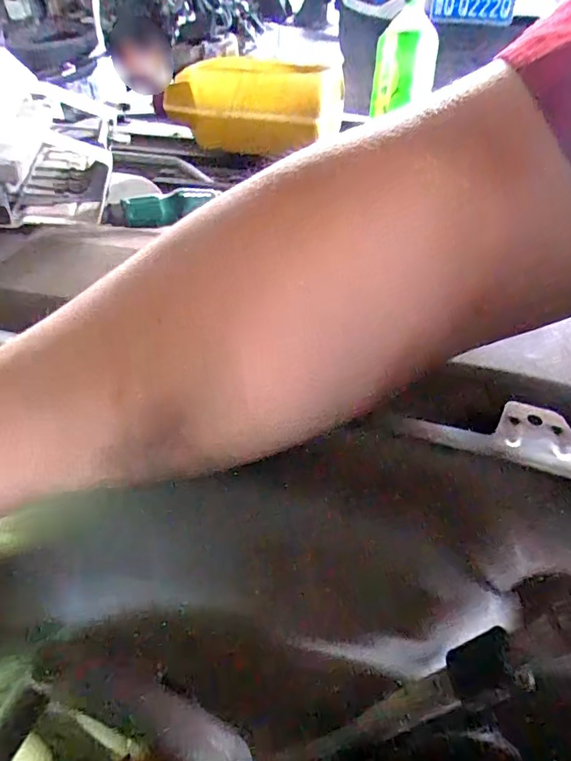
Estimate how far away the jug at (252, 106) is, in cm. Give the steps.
Opposite edges: (163, 98), (342, 115)
Actual size: about 29.3 cm
Size in pixels = sqrt((342 - 163)^2 + (115 - 98)^2) = 180 px
Focal length: about 490 px
Distance from the camera = focal length * actual size / size in pixels = 490 * 29.3 / 180 = 79.8 cm
